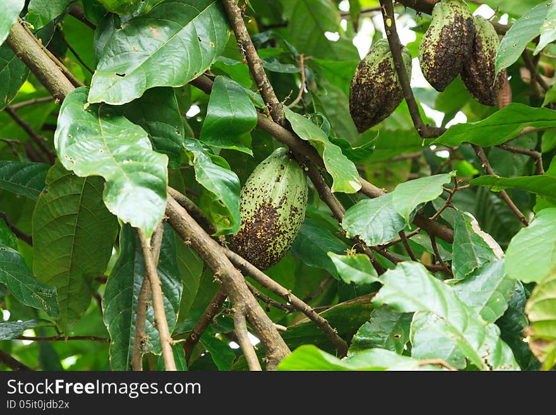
In camera coordinates, the tree branch at 157,302 has a depth of 1.16 meters.
The camera sees the point at 465,34 at a depth of 1.55 meters.
From where the picture was taken, the green leaf at 71,240 is about 1.57 meters away.
Measured point to point, the green cocoa pod at 271,210 and the dark brown cocoa pod at 376,86 are 0.31 meters apart.
The green cocoa pod at 271,210 appears at a camera distance of 1.42 meters.
In camera coordinates, the point at 436,57 has a depth of 1.53 meters.
Relative to the camera, the dark brown cocoa pod at 376,86 sits at a depth of 1.58 meters.
The camera sees the thin twig at 144,304 at a depth of 1.28 meters.
